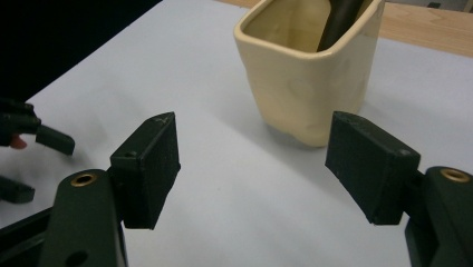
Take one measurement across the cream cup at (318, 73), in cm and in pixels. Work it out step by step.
Real size ≈ 9.8 cm
Endpoints: (247, 73), (369, 73)
Size in the image = 369 - 247 = 122 px
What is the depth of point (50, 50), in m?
0.77
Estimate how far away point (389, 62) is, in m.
0.26
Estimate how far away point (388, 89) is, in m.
0.24
